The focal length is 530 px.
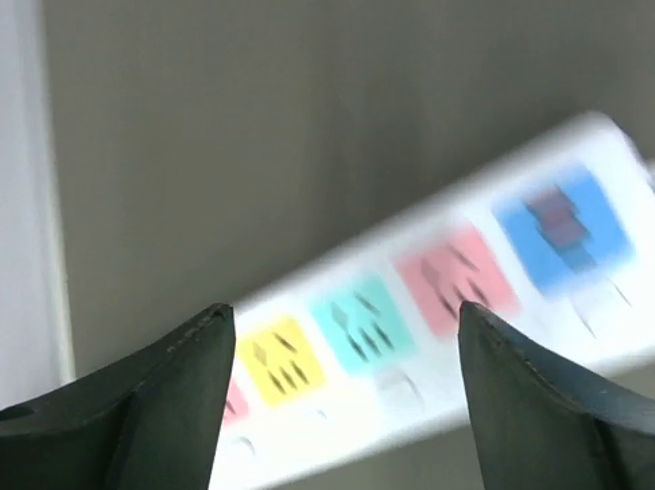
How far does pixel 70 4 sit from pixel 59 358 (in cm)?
20.7

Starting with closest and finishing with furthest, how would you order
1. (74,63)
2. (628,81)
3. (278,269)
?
(628,81) < (278,269) < (74,63)

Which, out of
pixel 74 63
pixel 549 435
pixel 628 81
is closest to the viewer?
pixel 549 435

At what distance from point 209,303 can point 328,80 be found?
12.6cm

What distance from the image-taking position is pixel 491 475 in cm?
11.4

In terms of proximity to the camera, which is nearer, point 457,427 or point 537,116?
point 537,116

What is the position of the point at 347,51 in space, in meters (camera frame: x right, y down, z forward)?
(0.009, -0.083, 0.226)

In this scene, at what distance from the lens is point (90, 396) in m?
0.083

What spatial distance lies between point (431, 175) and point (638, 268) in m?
0.086

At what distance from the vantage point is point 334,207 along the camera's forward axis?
23.9 centimetres

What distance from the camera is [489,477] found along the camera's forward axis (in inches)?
4.53

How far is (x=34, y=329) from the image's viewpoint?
35.3cm

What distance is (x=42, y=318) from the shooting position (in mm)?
344

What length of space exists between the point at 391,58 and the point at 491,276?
0.100m

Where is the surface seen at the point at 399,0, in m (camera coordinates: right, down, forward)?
(0.030, -0.100, 0.215)

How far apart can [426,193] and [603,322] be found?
0.278 feet

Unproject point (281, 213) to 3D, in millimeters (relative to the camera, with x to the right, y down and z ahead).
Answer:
(-22, -15, 249)

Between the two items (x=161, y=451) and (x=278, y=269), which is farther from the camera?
(x=278, y=269)

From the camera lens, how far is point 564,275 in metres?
0.178

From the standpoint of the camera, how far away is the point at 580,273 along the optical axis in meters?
0.177

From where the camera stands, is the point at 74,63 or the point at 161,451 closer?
the point at 161,451

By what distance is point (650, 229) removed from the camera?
6.56 inches

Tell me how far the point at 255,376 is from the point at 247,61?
0.143 meters
